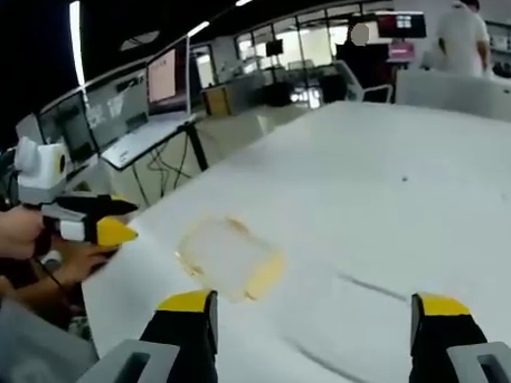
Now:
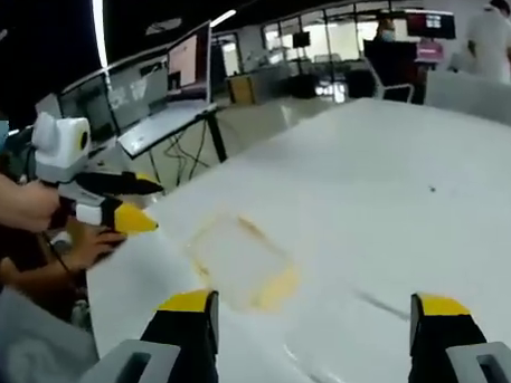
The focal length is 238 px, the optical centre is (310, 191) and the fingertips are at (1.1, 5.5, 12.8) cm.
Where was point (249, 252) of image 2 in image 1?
[239, 249]
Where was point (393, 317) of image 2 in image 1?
[378, 295]
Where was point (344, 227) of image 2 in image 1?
[326, 219]
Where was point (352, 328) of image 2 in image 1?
[341, 308]
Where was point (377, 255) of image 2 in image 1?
[358, 242]
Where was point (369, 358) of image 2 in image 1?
[360, 333]
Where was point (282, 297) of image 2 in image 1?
[272, 286]
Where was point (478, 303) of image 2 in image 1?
[460, 285]
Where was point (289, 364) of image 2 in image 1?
[283, 345]
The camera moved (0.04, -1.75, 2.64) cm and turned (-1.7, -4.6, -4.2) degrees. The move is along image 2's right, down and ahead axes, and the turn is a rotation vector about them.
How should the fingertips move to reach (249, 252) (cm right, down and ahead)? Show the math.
Same point in image 1: (239, 249)
Lens distortion: small
Corrected for the turn = (239, 249) rotated by (1.7, 4.6, 4.2) degrees = (256, 236)
Disparity in y = 236 − 252 = -16 px
Pixels from centre = 236 − 191 = 45 px
Depth = (focal length × move down − pixels from centre × move ahead) / disparity = (238 × (-1.75) − 45 × 2.64) / (-16) = (-416.5 − 118.8) / (-16) = -535.3 / (-16) = 33.5 cm
Right of the camera ≈ -8.9 cm
Down from the camera ≈ 9.1 cm
Offset = (right, down, depth) − fingertips = (-8.9, 9.1, 33.5) − (1.1, 5.5, 12.8) = (-10.0, 3.6, 20.7) cm
Is that point where the fingertips would close? no
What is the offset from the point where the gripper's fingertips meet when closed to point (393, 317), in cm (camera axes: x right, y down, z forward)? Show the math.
Same point in image 1: (378, 295)
Lens distortion: too large to triangulate
Depth by eye ≈ 21.7 cm
Right of the camera ≈ 8.9 cm
Down from the camera ≈ 13.5 cm
Offset = (right, down, depth) − fingertips = (8.9, 13.5, 21.7) − (1.1, 5.5, 12.8) = (7.8, 8.0, 8.9) cm
Is that point where the fingertips would close? no
